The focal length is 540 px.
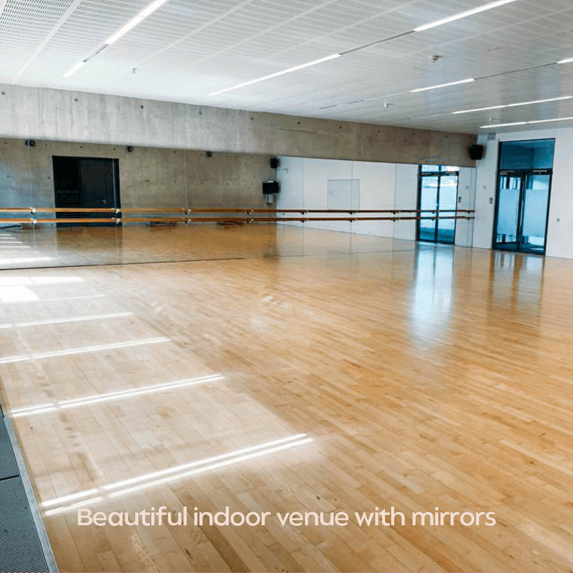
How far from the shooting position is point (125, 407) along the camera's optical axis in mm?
4012

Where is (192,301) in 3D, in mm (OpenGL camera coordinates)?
(-1362, -222, -7820)

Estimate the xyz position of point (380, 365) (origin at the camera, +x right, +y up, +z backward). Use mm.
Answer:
(874, -738, -5047)

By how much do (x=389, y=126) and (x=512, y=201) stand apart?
14.8ft

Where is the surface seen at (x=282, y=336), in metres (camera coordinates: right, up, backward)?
(-0.05, -0.55, -6.02)

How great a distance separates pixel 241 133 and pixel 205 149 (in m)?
0.97

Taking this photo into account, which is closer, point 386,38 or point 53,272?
point 386,38

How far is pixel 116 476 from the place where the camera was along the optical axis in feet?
9.98

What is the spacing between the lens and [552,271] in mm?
11961

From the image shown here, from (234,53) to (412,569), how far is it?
23.0ft

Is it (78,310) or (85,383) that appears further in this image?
(78,310)

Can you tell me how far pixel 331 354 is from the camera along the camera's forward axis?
5379 mm

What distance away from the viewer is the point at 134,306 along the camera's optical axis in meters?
7.43

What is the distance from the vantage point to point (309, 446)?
11.3 ft

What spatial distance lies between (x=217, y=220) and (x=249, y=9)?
7599mm

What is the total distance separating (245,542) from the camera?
8.19 feet

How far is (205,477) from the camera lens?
3047mm

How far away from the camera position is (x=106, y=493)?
287 cm

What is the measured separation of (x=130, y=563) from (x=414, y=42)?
665 cm

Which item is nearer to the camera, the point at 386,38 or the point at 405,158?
the point at 386,38

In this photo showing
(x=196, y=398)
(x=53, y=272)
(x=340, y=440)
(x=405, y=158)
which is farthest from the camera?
(x=405, y=158)

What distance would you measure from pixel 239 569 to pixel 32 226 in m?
10.2

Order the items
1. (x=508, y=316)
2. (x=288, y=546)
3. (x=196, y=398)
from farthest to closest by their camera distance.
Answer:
1. (x=508, y=316)
2. (x=196, y=398)
3. (x=288, y=546)
